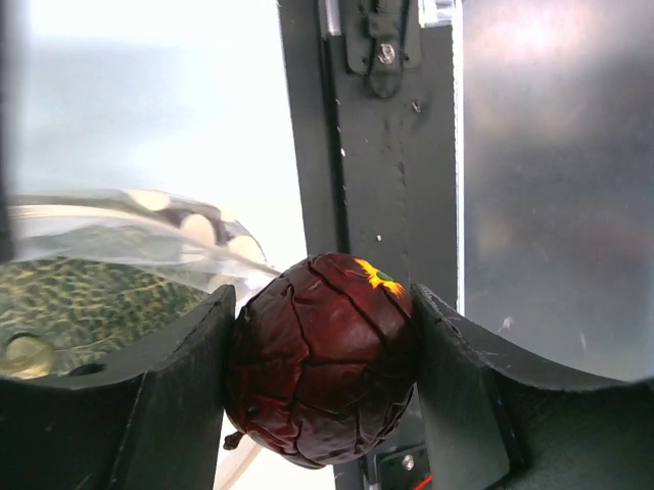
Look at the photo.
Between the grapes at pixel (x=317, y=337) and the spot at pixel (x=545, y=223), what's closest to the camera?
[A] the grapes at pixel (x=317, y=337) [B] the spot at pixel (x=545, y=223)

A

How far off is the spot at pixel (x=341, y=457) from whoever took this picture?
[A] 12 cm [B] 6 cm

A

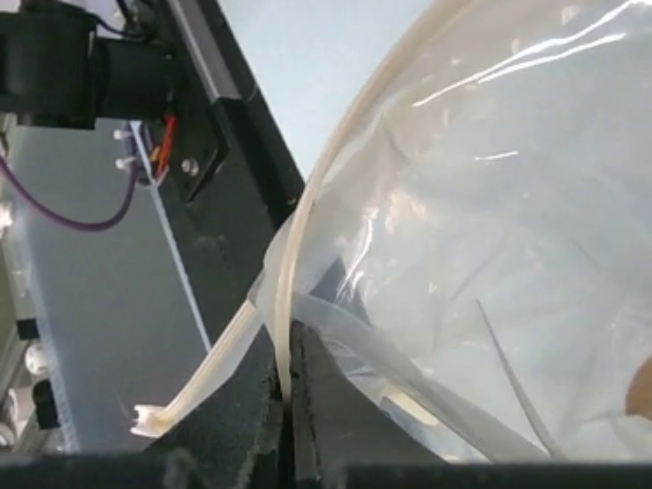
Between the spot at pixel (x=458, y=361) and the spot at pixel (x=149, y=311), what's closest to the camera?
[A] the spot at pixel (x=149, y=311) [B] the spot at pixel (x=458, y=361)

B

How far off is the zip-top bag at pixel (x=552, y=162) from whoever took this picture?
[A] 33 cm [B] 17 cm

A

